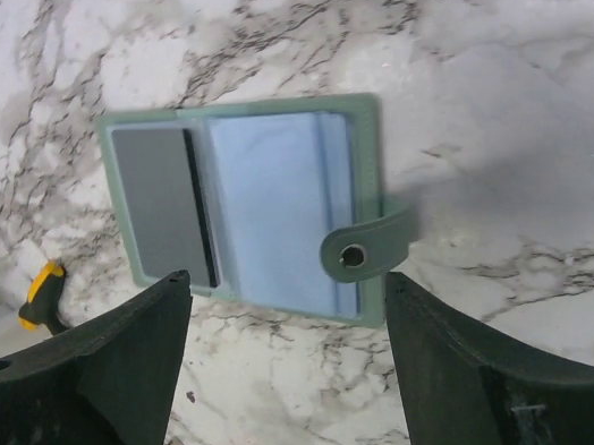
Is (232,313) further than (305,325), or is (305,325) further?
(232,313)

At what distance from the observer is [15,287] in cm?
37.0

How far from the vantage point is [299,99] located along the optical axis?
0.622ft

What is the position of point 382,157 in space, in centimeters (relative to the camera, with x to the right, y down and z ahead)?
(3.5, -2.6, 18.1)

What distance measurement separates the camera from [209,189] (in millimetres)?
219

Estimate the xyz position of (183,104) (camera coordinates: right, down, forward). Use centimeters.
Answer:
(-5.6, -5.8, 22.1)

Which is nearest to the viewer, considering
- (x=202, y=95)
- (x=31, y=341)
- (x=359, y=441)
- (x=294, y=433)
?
(x=202, y=95)

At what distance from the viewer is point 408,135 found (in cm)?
17.3

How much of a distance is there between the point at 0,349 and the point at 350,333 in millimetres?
286

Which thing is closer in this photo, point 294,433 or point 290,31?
point 290,31

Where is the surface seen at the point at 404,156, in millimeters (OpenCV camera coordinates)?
(43, -26, 176)

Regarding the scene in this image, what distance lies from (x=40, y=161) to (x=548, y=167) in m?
0.294

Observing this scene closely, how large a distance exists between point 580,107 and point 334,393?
6.93 inches

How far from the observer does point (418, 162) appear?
174mm

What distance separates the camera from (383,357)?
0.213 m

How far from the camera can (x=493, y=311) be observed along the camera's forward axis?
0.180 metres

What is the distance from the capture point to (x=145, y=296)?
0.120m

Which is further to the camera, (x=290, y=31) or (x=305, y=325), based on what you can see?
(x=305, y=325)

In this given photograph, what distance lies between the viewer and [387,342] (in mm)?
210

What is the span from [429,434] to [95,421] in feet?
0.224

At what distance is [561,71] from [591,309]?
87 millimetres

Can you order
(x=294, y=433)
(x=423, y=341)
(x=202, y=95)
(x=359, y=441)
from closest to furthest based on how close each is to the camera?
1. (x=423, y=341)
2. (x=202, y=95)
3. (x=359, y=441)
4. (x=294, y=433)

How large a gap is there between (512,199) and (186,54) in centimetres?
15.7
